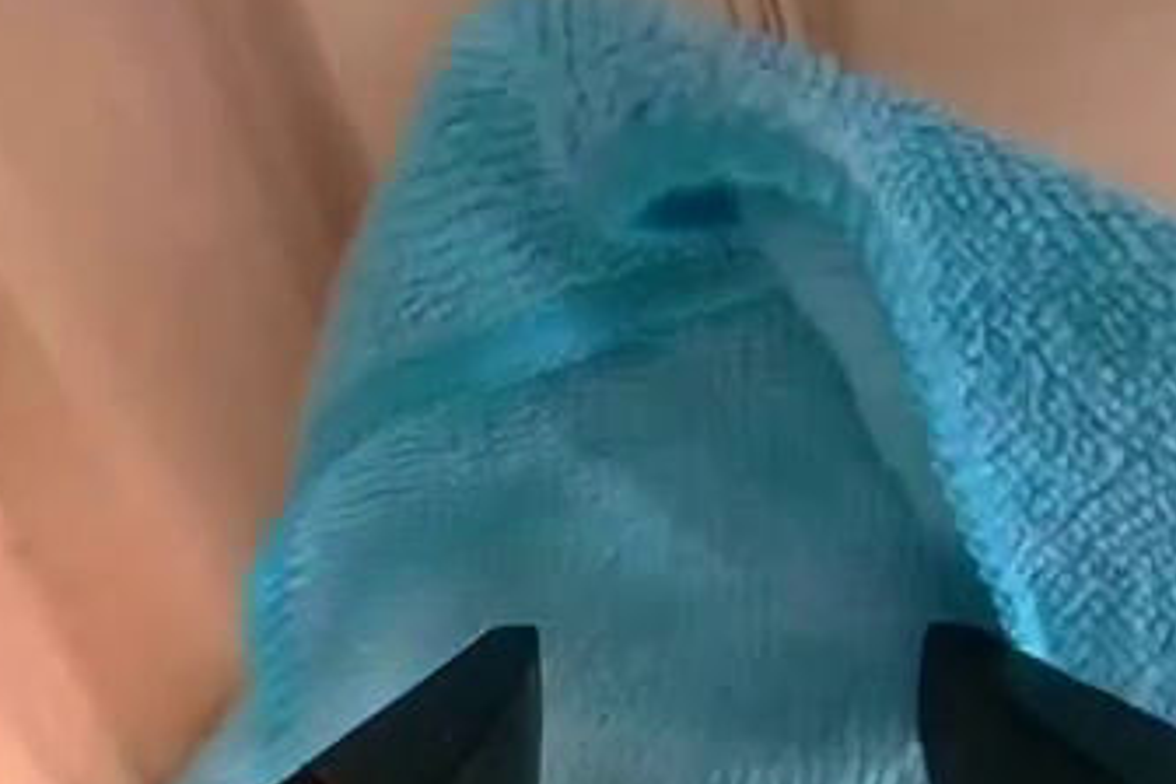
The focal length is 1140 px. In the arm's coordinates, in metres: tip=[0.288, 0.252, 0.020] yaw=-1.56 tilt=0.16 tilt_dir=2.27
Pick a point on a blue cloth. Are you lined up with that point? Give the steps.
Blue cloth: at (971, 512)
Where the gripper would land: (754, 626)
Gap right in the image ≈ 0.019 m
Gap up in the image ≈ 0.015 m
Image right, in the arm's axes = (cos(yaw), sin(yaw)) = (cos(-1.56), sin(-1.56)) = (0.011, -1.000)
Image up, in the arm's axes = (-sin(yaw), cos(yaw)) = (1.000, 0.011)
Move = gap right × image right + gap up × image up = 0.019 × (0.011, -1.000) + 0.015 × (1.000, 0.011) = (0.015, -0.019) m
New position = tip + move = (0.288, 0.252) + (0.015, -0.019) = (0.303, 0.233) m
Length of the move = √(0.015² + (-0.019)²) = 0.024 m
Lined up (within 0.02 m)? 0.024 ≥ 0.02, so no
